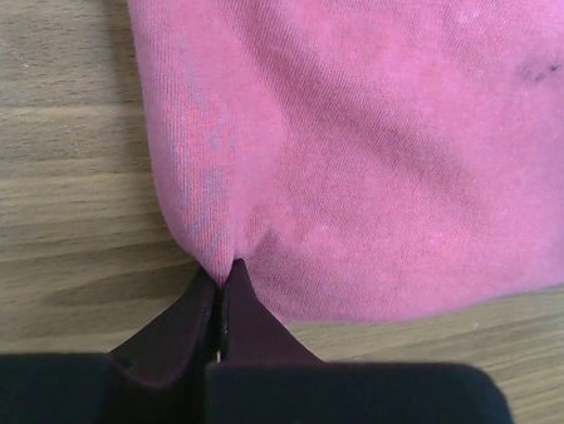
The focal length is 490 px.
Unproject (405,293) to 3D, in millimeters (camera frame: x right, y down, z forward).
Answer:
(45, 30, 184)

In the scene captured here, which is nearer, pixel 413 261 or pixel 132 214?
pixel 132 214

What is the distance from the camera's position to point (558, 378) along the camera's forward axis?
270 millimetres

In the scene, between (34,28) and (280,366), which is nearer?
(280,366)

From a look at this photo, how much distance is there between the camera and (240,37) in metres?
0.128

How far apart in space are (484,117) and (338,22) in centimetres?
6.5

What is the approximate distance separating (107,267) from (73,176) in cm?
2.9

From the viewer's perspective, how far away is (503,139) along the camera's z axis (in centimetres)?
17.8

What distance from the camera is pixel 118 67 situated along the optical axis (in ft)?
0.386

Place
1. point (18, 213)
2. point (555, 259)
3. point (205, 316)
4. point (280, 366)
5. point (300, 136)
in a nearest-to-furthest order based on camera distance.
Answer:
point (280, 366), point (205, 316), point (18, 213), point (300, 136), point (555, 259)

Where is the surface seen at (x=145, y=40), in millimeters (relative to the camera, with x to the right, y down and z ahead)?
(-33, -41, 114)

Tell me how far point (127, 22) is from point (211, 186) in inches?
1.81

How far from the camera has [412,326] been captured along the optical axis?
20.4 cm

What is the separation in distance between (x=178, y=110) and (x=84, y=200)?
3.5 cm

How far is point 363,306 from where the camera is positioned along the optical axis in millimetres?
179

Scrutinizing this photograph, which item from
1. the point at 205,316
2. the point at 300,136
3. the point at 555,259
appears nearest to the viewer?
the point at 205,316

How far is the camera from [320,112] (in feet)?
0.477

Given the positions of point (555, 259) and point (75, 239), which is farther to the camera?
point (555, 259)

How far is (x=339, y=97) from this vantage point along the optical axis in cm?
14.3

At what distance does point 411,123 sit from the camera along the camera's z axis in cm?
15.6

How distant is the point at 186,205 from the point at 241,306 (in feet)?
0.127

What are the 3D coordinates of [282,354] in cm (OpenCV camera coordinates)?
(0.0, 2.3, 7.9)

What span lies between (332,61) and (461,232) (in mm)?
86
